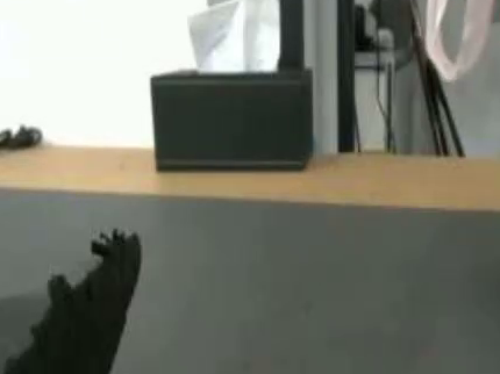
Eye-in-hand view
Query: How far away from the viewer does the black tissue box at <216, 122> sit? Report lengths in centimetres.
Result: 74
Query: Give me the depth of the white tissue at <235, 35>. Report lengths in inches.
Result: 30
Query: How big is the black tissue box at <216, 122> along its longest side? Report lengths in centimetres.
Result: 21
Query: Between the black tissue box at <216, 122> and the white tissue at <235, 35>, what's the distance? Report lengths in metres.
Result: 0.10
